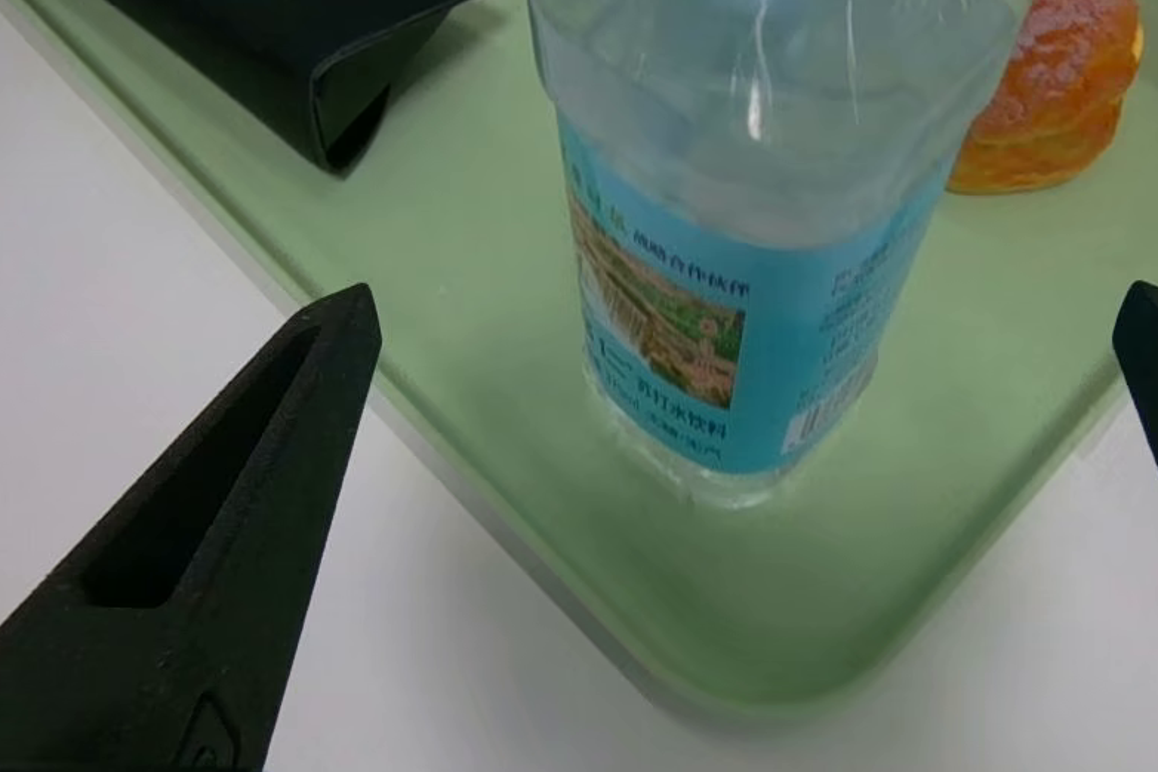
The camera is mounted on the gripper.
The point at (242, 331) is 0 mm above the work surface.
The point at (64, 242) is 0 mm above the work surface.
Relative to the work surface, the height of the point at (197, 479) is 133 mm.
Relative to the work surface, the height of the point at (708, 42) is 133 mm.
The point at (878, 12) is 136 mm above the work surface.
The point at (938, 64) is 130 mm above the work surface.
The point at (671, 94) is 126 mm above the work surface.
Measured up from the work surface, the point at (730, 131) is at 125 mm.
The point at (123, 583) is 138 mm above the work surface.
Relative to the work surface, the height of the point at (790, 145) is 124 mm.
